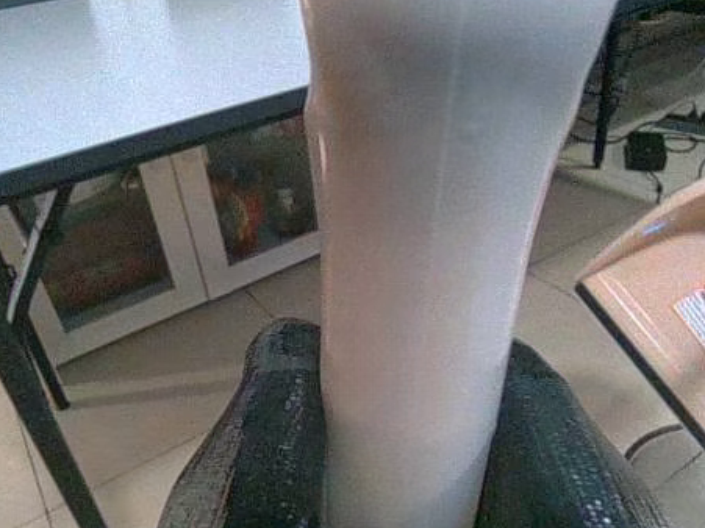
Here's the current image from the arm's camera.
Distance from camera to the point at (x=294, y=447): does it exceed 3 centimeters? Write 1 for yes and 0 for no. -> 1
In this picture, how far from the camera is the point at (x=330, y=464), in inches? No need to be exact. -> The point at (x=330, y=464) sits about 3 inches away.
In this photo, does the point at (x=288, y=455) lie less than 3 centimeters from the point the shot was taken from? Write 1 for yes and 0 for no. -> 0
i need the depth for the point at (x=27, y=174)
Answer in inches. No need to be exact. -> The camera is 18 inches from the point at (x=27, y=174).
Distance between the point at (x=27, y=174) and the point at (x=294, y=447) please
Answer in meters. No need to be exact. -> It comes to 0.45 meters.
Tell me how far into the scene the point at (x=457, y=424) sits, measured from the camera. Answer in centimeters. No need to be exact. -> Roughly 7 centimeters.
